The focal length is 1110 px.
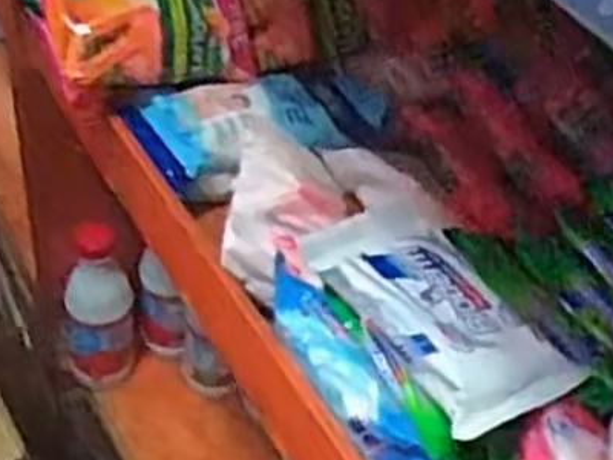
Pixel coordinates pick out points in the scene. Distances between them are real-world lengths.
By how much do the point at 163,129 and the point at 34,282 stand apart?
13.20 inches

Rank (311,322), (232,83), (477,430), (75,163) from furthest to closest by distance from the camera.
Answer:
1. (75,163)
2. (232,83)
3. (311,322)
4. (477,430)

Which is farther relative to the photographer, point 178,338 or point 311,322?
point 178,338

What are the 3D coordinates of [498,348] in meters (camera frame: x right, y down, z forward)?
(0.070, 0.043, 0.403)

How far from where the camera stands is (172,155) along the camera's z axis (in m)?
0.50

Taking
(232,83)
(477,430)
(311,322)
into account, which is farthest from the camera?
(232,83)

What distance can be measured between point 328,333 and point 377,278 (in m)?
0.03

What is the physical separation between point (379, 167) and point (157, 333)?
11.78 inches

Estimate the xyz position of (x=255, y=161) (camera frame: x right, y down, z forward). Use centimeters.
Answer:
(-2.3, -3.1, 50.8)

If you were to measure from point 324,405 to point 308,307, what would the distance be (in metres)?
0.04

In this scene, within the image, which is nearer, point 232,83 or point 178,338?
point 232,83

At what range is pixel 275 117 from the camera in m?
0.52

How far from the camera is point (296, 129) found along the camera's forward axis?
1.723 feet

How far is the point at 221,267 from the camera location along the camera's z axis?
1.504 ft

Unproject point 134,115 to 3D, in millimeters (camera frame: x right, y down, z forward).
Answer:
(-79, -53, 510)

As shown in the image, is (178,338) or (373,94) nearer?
(373,94)

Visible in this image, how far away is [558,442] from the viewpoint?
15.59 inches

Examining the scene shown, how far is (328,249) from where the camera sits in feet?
1.41

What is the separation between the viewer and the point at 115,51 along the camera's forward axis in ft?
1.61

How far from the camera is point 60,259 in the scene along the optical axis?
800 millimetres

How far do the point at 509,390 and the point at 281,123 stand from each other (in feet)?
0.59

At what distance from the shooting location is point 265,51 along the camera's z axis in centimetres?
54.8

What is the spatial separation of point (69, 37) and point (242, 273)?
5.24 inches
